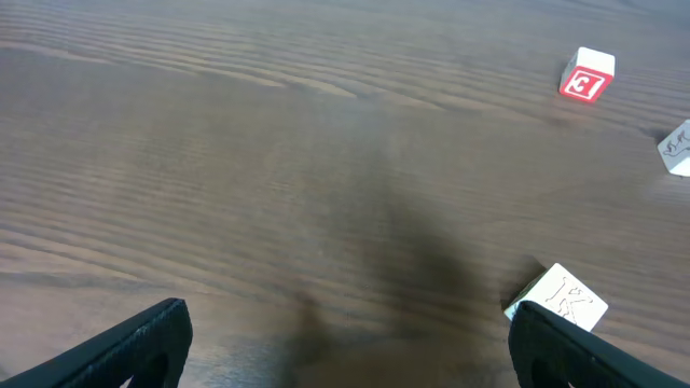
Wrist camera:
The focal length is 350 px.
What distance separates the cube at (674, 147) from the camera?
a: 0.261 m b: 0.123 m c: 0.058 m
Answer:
a: 0.261 m
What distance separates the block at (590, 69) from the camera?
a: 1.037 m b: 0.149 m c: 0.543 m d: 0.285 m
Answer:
d: 0.285 m
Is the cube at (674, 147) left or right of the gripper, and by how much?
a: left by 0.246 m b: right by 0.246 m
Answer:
b: right by 0.246 m
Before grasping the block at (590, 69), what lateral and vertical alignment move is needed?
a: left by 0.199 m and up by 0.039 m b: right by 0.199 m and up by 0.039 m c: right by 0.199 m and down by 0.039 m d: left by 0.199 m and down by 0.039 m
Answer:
b: right by 0.199 m and up by 0.039 m
